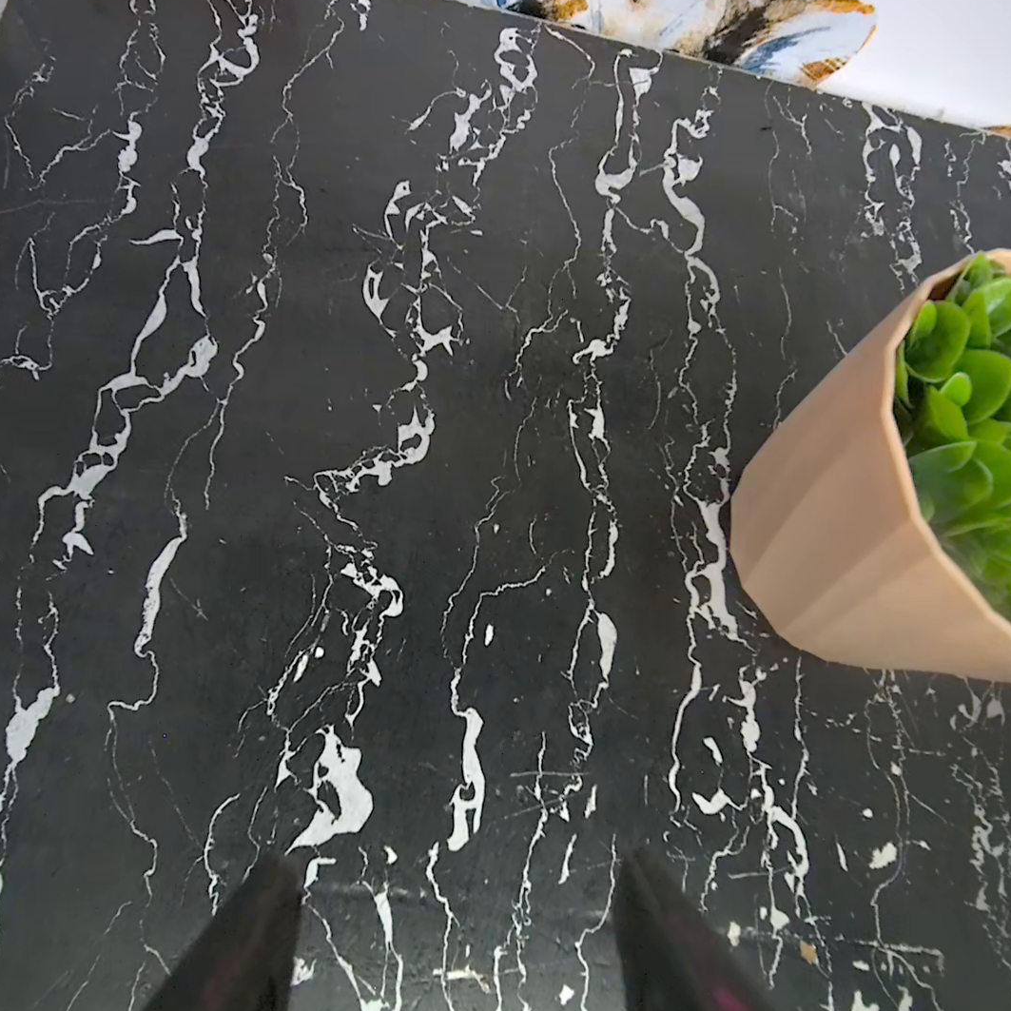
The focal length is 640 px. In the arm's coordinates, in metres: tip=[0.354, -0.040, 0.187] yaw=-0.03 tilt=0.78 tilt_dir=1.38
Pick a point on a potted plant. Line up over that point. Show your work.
Potted plant: pixel (1003, 466)
Going straight down, the gripper lands at: (399, 796)
Offset right in the picture: about 0.168 m
Offset up in the picture: about 0.091 m
Picture right, in the arm's axes = (cos(yaw), sin(yaw)) = (cos(-0.03), sin(-0.03)) = (1.000, -0.030)
Picture up, in the arm's axes = (-sin(yaw), cos(yaw)) = (0.030, 1.000)
Move = offset right * picture right + offset up * picture up = 0.168 * (1.000, -0.030) + 0.091 * (0.030, 1.000) = (0.171, 0.086) m
New position = tip + move = (0.354, -0.040) + (0.171, 0.086) = (0.525, 0.046) m
Length of the move = sqrt(0.171^2 + 0.086^2) = 0.191 m
Lined up before moving (within 0.02 m)? 0.191 >= 0.02, so no
